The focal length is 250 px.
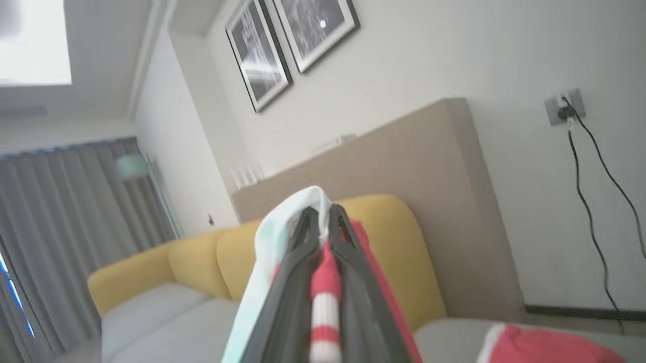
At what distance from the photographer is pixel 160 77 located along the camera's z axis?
6.581 feet

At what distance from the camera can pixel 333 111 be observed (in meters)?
1.265

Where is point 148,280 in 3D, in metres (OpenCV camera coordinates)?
(-1.535, 0.782, 2.120)

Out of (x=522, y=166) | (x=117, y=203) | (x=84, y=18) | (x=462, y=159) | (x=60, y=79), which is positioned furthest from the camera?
(x=117, y=203)

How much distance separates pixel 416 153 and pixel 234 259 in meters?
0.974

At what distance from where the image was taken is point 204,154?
1.809 metres

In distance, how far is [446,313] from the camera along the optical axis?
32.60 inches

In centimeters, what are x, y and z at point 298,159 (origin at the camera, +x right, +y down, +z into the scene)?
(-15.5, -20.3, 153.5)

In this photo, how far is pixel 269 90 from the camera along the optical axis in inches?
59.20

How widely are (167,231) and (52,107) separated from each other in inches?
67.13

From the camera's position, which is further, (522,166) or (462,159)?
(522,166)

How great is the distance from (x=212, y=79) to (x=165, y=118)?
0.701m

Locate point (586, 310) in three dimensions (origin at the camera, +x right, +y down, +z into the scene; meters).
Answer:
(0.883, 0.397, 0.768)

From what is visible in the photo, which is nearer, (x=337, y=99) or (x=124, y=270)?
(x=337, y=99)

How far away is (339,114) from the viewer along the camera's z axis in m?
1.240

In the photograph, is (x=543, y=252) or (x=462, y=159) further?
(x=543, y=252)

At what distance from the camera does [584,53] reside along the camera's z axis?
630mm

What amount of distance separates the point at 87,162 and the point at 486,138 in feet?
12.128

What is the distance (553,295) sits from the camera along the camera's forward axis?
0.821 metres

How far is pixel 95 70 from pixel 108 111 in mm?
746

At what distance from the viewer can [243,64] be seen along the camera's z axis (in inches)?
63.58

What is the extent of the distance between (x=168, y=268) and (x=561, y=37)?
112.21 inches

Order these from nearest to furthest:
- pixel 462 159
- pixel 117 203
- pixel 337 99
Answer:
pixel 462 159, pixel 337 99, pixel 117 203
